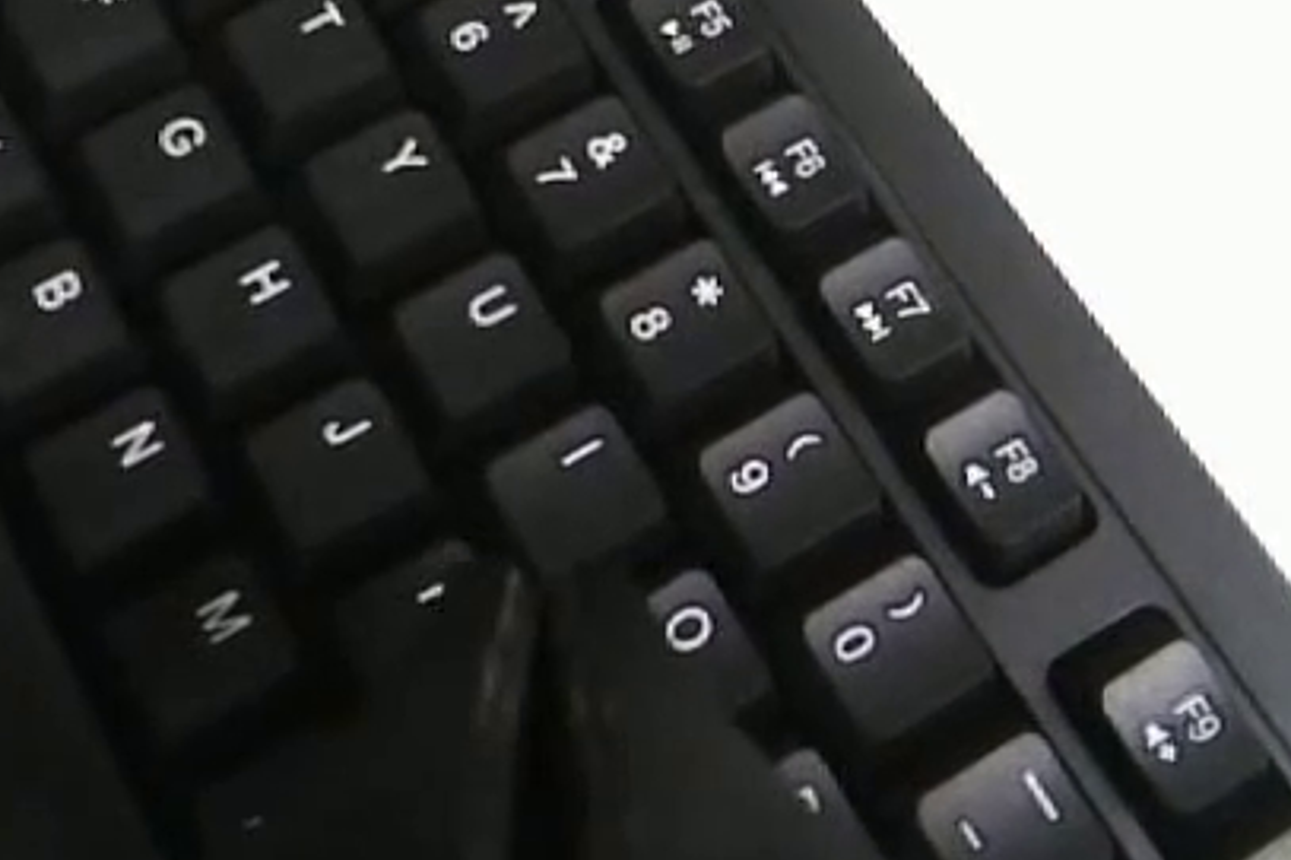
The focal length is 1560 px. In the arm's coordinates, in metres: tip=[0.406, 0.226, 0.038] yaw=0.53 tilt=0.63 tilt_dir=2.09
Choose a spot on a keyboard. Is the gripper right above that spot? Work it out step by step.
Keyboard: at (191, 138)
Going straight down, the gripper lands at: (524, 760)
Offset right in the picture ≈ -0.037 m
Offset up in the picture ≈ 0.062 m
Picture right, in the arm's axes = (cos(yaw), sin(yaw)) = (cos(0.53), sin(0.53)) = (0.863, 0.506)
Picture up, in the arm's axes = (-sin(yaw), cos(yaw)) = (-0.506, 0.863)
Move = offset right * picture right + offset up * picture up = -0.037 * (0.863, 0.506) + 0.062 * (-0.506, 0.863) = (-0.063, 0.035) m
Target = tip + move = (0.406, 0.226) + (-0.063, 0.035) = (0.343, 0.261) m
Length of the move = sqrt((-0.063)^2 + 0.035^2) = 0.072 m
Lined up (within 0.02 m)? 0.072 >= 0.02, so no
